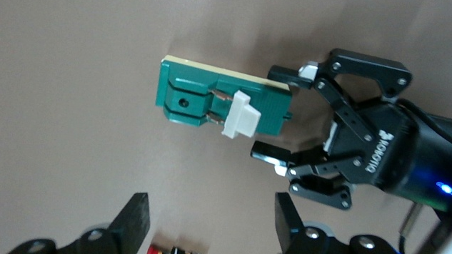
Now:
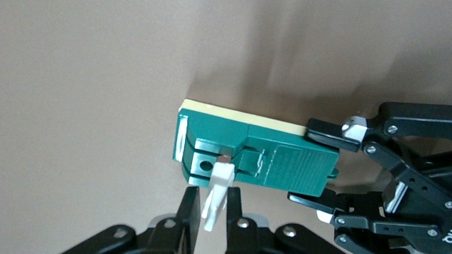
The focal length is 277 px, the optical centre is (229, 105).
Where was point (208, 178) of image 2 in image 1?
[185, 114]
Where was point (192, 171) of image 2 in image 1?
[172, 108]
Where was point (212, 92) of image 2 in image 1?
[189, 49]
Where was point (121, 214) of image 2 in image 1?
[109, 164]
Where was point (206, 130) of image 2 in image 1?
[184, 75]
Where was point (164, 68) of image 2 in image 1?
[149, 27]
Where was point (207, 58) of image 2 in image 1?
[185, 20]
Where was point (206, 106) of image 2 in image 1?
[183, 60]
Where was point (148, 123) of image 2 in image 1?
[135, 78]
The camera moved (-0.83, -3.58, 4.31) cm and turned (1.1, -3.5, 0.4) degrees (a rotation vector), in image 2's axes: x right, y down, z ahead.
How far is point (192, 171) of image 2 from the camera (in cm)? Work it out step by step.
Same point in image 1: (172, 108)
Lens distortion: small
With the camera's turn undone = (172, 108) rotated by (-1.1, 3.5, -0.4) degrees = (189, 114)
Disparity in y = 114 - 171 = -57 px
Pixels from centre = 114 - 105 = 9 px
Depth = (focal length * move down - pixels from centre * move ahead) / disparity = (277 * (-3.58) - 9 * 4.31) / (-57) = (-991.66 - 38.79) / (-57) = -1030.45 / (-57) = 18.1 cm
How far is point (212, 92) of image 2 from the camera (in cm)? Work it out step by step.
Same point in image 1: (189, 49)
Lens distortion: small
With the camera's turn undone = (189, 49) rotated by (-1.1, 3.5, -0.4) degrees = (206, 55)
Disparity in y = 55 - 92 = -37 px
Pixels from centre = 55 - 105 = -50 px
Depth = (focal length * move down - pixels from centre * move ahead) / disparity = (277 * (-3.58) - (-50) * 4.31) / (-37) = (-991.66 - (-215.5)) / (-37) = -776.16 / (-37) = 21.0 cm
